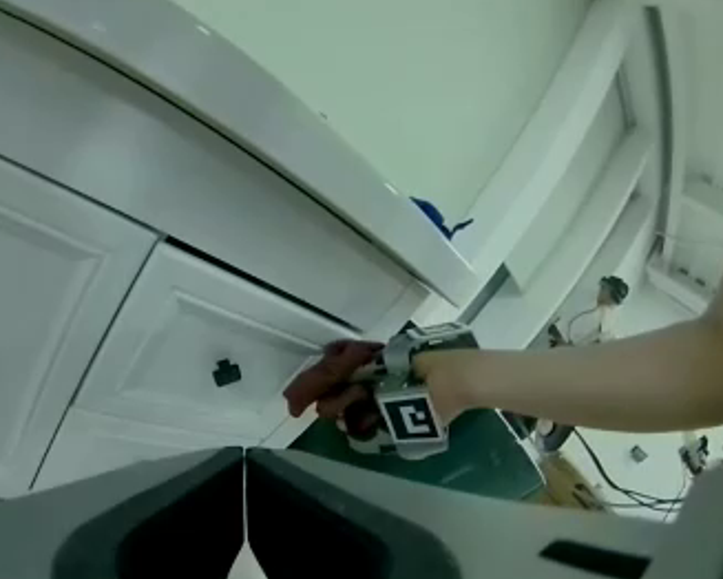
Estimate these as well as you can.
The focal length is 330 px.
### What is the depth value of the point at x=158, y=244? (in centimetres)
22.9cm

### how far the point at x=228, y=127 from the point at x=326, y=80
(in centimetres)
74.1cm

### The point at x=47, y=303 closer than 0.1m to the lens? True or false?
False

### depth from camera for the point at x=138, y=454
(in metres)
0.338m

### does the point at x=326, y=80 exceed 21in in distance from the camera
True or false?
True

